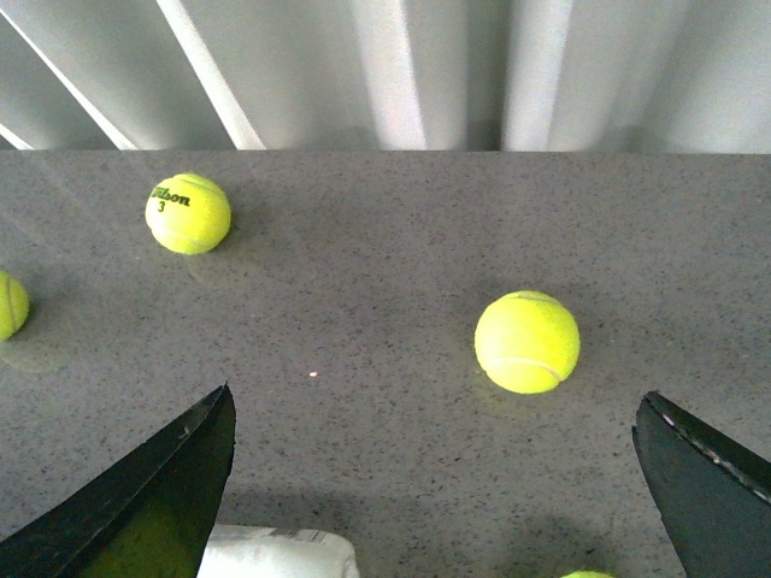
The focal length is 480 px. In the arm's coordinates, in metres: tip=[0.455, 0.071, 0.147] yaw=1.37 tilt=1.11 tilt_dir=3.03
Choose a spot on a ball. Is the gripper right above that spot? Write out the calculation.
Ball: at (525, 337)
Spot straight below the gripper: (463, 538)
Error right in the image ≈ 0.049 m
Error up in the image ≈ 0.106 m
Image right, in the arm's axes = (cos(yaw), sin(yaw)) = (cos(1.37), sin(1.37)) = (0.199, 0.980)
Image up, in the arm's axes = (-sin(yaw), cos(yaw)) = (-0.980, 0.199)
Move = error right × image right + error up × image up = 0.049 × (0.199, 0.980) + 0.106 × (-0.980, 0.199) = (-0.094, 0.069) m
New position = tip + move = (0.455, 0.071) + (-0.094, 0.069) = (0.361, 0.140) m
Length of the move = √((-0.094)² + 0.069²) = 0.117 m
Lined up (within 0.02 m)? 0.117 ≥ 0.02, so no
